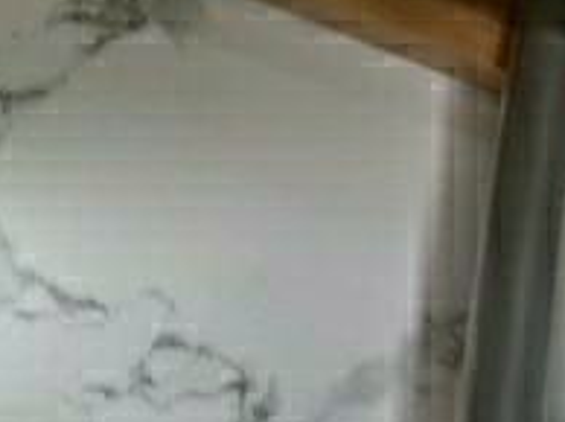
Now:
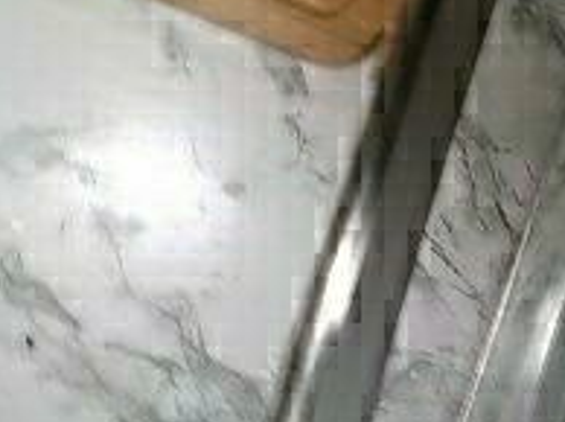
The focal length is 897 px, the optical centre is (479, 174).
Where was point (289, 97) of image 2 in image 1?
out of view
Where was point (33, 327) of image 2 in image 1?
out of view
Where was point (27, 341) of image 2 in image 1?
out of view
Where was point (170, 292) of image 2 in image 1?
out of view
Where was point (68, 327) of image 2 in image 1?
out of view
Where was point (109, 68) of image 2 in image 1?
hidden
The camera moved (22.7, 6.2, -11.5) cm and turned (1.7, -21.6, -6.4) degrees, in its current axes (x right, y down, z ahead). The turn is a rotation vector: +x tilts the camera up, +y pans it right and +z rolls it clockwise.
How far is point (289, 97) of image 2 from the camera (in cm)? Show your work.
Match in image 1: out of view, so can't triangulate
Estimated depth ≈ 34.4 cm
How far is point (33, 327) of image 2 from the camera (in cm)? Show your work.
Match in image 1: out of view, so can't triangulate
Estimated depth ≈ 32.5 cm
